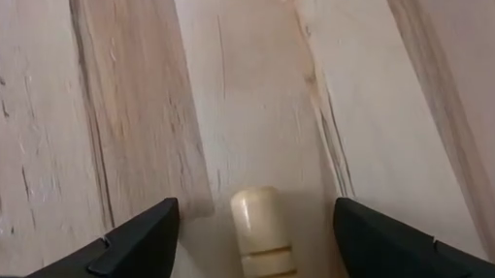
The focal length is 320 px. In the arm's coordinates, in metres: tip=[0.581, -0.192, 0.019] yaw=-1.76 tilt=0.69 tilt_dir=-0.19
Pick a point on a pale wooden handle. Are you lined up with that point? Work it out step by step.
Pale wooden handle: at (262, 263)
Spot straight below the gripper: (257, 219)
Offset right in the image ≈ 0.001 m
Offset up in the image ≈ -0.015 m
Image right, in the arm's axes = (cos(yaw), sin(yaw)) = (cos(-1.76), sin(-1.76)) = (-0.188, -0.982)
Image up, in the arm's axes = (-sin(yaw), cos(yaw)) = (0.982, -0.188)
Move = offset right × image right + offset up × image up = 0.001 × (-0.188, -0.982) + (-0.015) × (0.982, -0.188) = (-0.015, 0.002) m
New position = tip + move = (0.581, -0.192) + (-0.015, 0.002) = (0.566, -0.190) m
Distance to move = √((-0.015)² + 0.002²) = 0.015 m
Lined up (within 0.02 m)? 0.015 < 0.02, so yes
